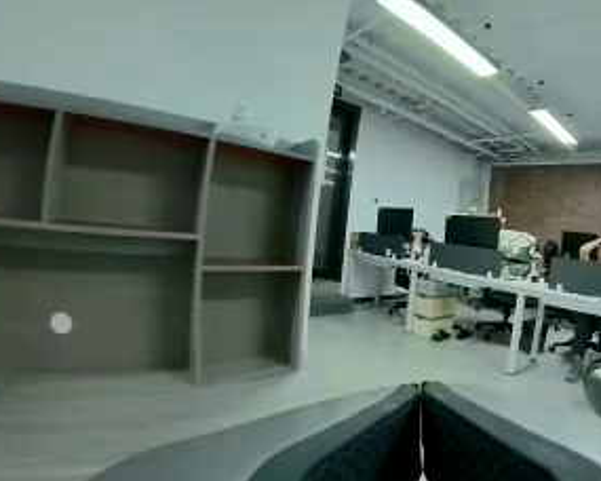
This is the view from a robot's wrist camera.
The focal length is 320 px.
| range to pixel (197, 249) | 27.9 in |
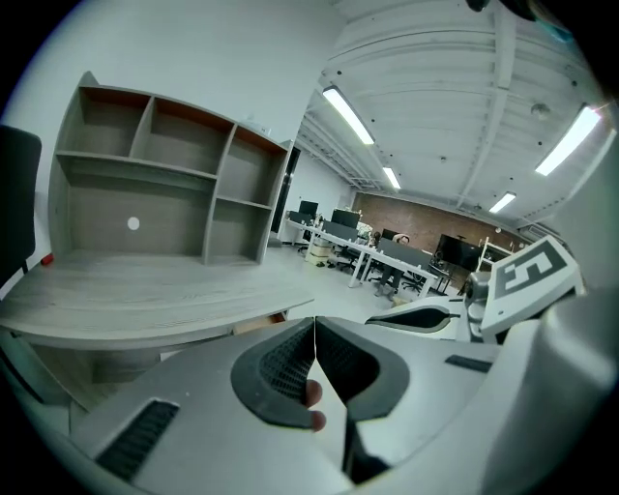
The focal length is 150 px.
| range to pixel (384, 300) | 90.9 in |
